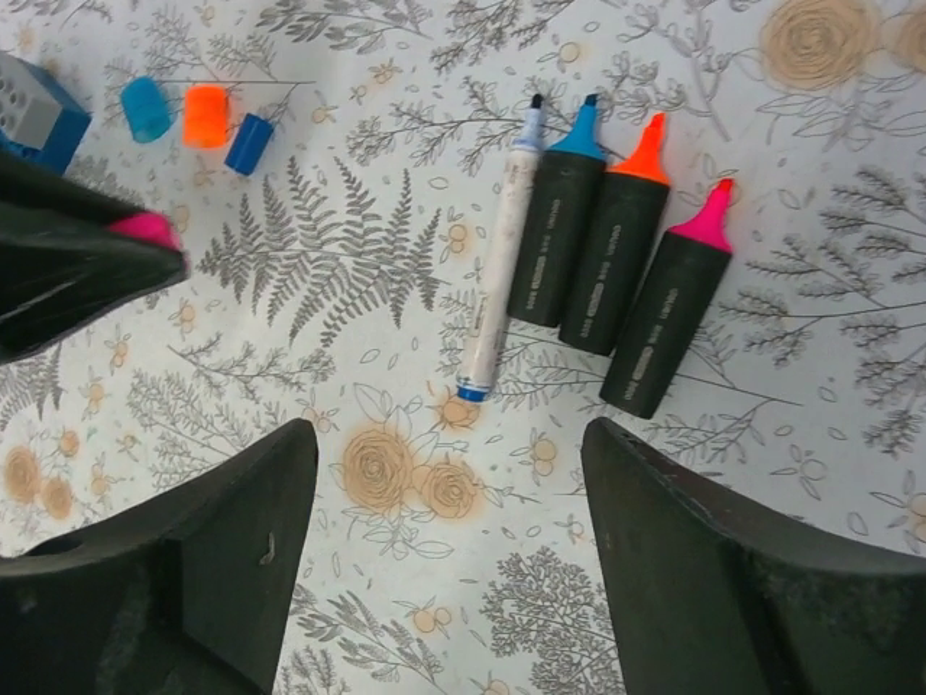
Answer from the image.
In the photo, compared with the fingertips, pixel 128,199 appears higher.
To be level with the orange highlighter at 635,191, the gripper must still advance 128 millimeters.
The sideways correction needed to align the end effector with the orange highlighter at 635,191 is 74 millimeters right.
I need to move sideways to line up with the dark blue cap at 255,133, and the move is 105 millimeters left.
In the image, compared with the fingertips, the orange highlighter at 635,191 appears higher.
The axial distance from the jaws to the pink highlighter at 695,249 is 103 millimeters.
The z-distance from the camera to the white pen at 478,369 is 280 millimeters.
